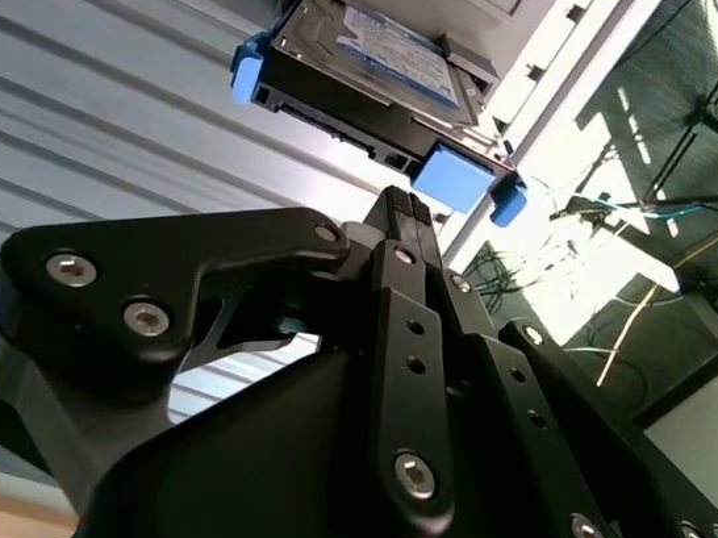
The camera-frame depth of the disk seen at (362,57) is 20.9 cm.
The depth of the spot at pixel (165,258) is 8.5 cm.
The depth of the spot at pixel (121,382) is 7.0 cm.
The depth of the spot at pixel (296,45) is 18.3 cm.
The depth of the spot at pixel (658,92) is 113.5 cm.
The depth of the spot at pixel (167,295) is 7.8 cm.
